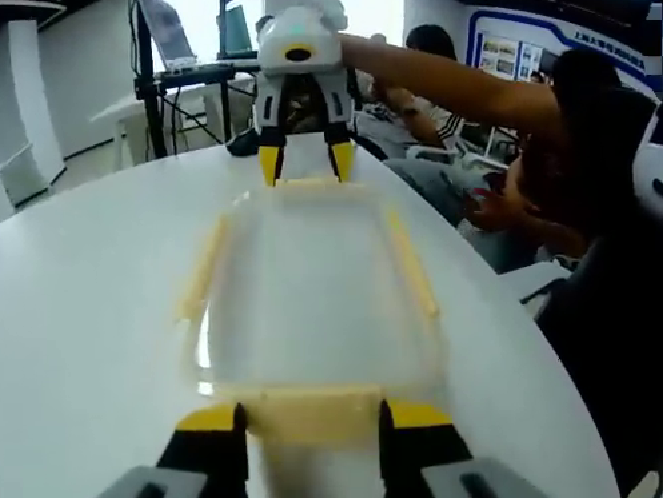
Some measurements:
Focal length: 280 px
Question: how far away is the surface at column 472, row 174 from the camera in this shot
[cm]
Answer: 91.5

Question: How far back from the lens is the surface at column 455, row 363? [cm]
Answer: 16.4

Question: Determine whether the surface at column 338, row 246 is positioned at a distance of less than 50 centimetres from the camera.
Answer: yes

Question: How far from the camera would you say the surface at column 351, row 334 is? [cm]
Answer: 17.9

